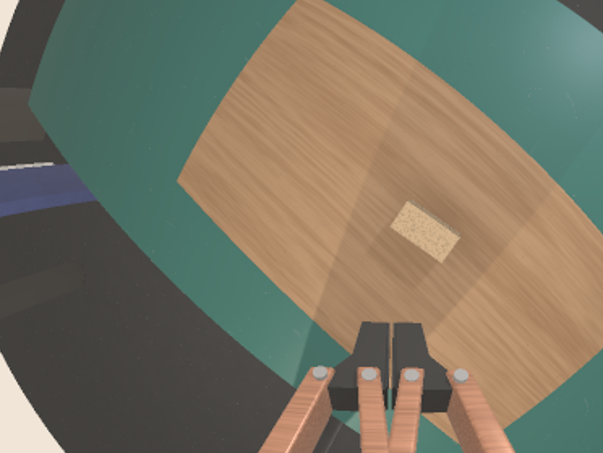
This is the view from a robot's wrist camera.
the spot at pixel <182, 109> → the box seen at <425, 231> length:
15.1 inches.
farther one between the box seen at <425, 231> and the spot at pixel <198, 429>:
The spot at pixel <198, 429>.
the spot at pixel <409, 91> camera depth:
13.3 inches.
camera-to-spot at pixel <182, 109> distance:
18.8 inches.
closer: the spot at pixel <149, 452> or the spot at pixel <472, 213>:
The spot at pixel <472, 213>.
